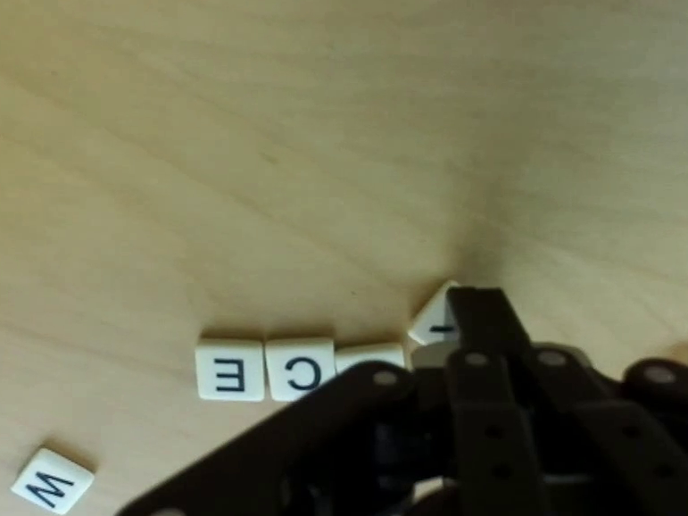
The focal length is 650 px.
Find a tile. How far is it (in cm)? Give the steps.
Position in the image: (228, 357)
Edge pixels: (196, 370), (264, 370)
Apparent size = 264 − 196 = 68 px
True size ≈ 1.8 cm
Distance = focal length × true size / apparent size = 650 × 1.8 / 68 = 17.2 cm
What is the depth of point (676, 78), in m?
0.148
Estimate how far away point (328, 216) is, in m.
0.163
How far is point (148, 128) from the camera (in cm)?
15.4
